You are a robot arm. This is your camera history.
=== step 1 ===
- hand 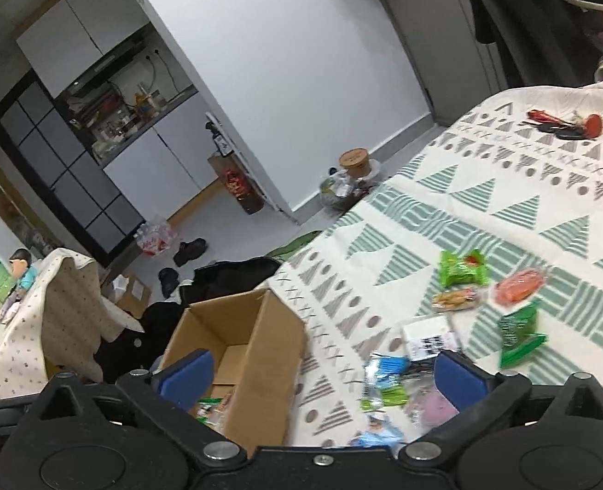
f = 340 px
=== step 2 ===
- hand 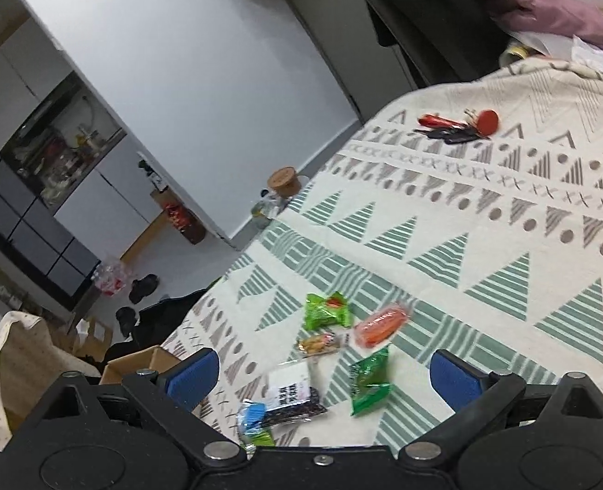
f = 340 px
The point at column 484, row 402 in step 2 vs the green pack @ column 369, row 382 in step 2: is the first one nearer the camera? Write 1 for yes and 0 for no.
1
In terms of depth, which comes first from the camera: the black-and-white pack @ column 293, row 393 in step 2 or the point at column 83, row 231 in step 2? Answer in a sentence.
That would be the black-and-white pack @ column 293, row 393 in step 2.
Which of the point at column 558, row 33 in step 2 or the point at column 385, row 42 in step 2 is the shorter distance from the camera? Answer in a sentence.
The point at column 558, row 33 in step 2 sits closer.
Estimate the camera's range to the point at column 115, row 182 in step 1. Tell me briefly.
Depth: 88.3 inches.
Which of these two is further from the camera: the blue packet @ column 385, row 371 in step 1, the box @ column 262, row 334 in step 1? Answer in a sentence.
The box sits farther back.
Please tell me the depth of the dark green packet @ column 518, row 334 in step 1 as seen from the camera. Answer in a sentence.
I'd say 9.8 inches.
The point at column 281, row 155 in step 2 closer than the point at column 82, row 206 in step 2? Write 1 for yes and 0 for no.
1
